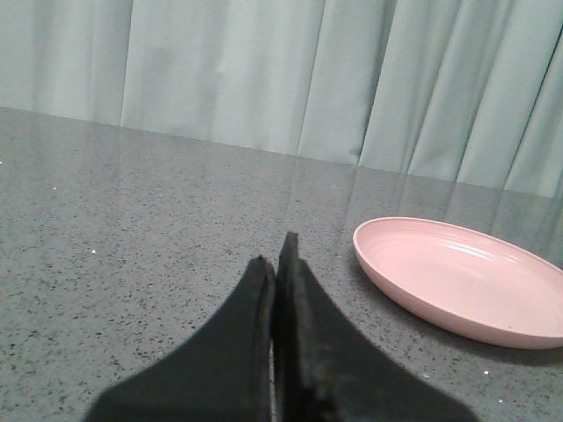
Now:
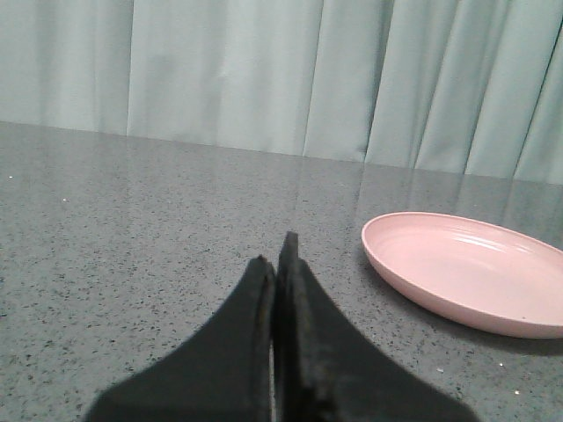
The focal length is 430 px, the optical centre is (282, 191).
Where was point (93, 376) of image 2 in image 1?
[78, 369]
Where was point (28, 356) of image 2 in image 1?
[12, 345]
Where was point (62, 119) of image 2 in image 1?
[55, 106]
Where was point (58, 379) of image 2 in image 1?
[42, 370]
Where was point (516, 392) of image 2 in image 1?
[500, 401]
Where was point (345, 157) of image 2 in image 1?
[339, 159]
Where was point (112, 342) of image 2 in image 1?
[98, 335]
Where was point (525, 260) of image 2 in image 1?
[513, 270]
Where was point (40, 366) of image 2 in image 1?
[23, 356]
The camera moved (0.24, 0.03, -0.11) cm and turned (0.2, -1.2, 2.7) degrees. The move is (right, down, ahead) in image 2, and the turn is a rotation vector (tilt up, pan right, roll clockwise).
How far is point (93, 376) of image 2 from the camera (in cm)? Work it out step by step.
Match in image 1: (78, 369)
Lens distortion: small
Corrected for the turn = (78, 369) rotated by (-0.2, 1.2, -2.7) degrees = (97, 378)
Parallax in x = 97 − 93 = 4 px, too small to triangulate
Depth ≈ 22.8 cm
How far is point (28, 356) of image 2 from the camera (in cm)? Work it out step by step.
Match in image 1: (12, 345)
Lens distortion: small
Corrected for the turn = (12, 345) rotated by (-0.2, 1.2, -2.7) degrees = (32, 357)
Parallax in x = 32 − 28 = 4 px, too small to triangulate
Depth ≈ 23.6 cm
